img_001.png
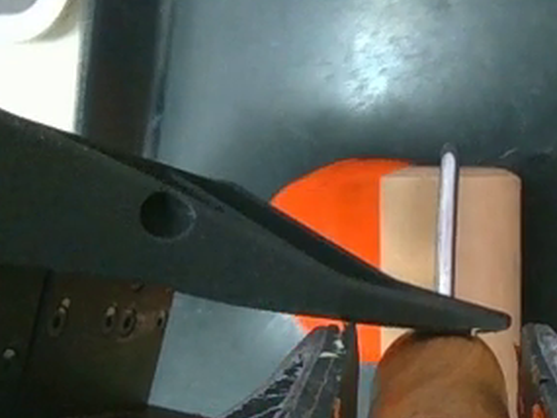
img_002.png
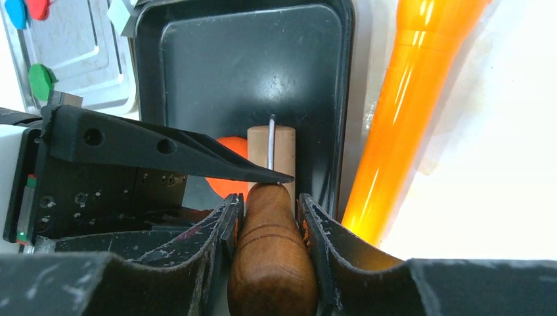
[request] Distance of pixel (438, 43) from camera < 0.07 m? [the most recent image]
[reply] nope
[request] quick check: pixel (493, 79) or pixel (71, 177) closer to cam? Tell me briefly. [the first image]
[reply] Pretty sure it's pixel (71, 177).
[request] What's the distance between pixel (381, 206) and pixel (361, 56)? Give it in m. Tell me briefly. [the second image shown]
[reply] Close to 0.111 m.
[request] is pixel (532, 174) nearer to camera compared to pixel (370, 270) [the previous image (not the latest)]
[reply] nope
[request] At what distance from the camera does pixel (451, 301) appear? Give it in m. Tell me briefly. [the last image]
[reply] The depth is 0.031 m.
